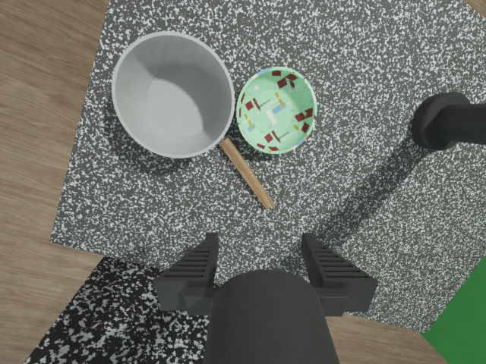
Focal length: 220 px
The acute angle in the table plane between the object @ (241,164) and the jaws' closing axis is 56 deg.
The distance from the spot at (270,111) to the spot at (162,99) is 0.15 m.
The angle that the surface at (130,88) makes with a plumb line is 13 deg.
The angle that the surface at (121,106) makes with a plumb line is 4 deg.
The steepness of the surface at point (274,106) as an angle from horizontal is 0 deg.
